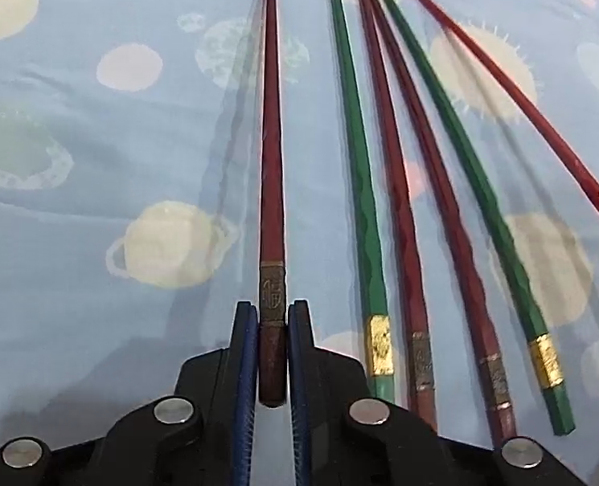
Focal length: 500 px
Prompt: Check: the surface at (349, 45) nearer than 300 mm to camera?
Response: yes

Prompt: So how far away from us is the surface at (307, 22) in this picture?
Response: 226 mm

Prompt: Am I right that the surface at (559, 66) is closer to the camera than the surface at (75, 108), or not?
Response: no

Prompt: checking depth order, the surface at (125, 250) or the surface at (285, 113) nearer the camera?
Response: the surface at (125, 250)

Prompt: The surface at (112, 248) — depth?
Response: 163 mm

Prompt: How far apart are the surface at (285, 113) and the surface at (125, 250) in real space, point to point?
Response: 86 mm

